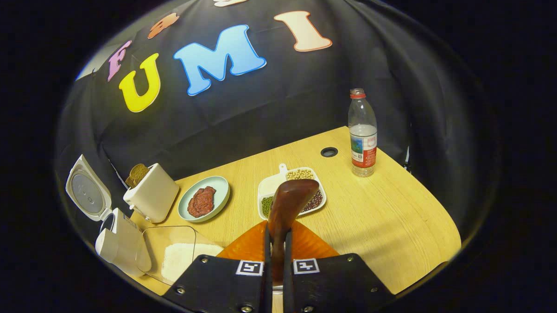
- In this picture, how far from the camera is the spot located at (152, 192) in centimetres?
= 38.4
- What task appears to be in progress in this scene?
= The gripper appears to be handling food with a brown utensil-like object.
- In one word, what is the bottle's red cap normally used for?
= Sealing
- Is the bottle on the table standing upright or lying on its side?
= The bottle is standing upright.
